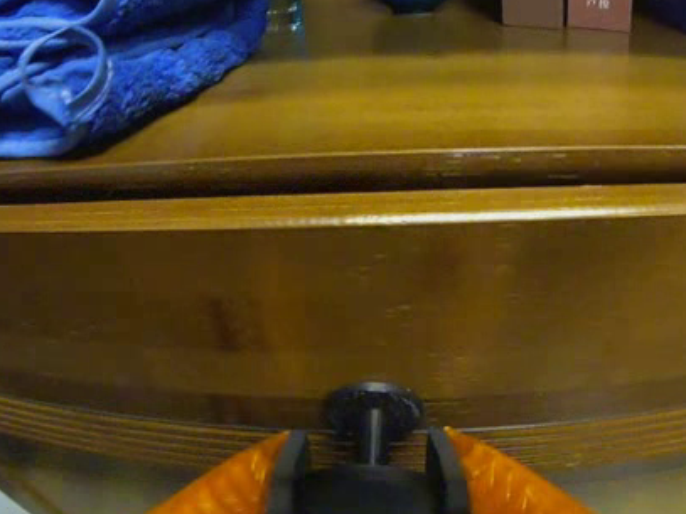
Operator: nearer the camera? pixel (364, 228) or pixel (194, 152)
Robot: Pixel (364, 228) is nearer the lens.
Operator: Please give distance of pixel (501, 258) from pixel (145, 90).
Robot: Around 0.118 m, point to point.
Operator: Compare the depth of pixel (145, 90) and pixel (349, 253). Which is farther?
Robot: pixel (145, 90)
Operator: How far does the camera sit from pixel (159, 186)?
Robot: 0.133 m from the camera.
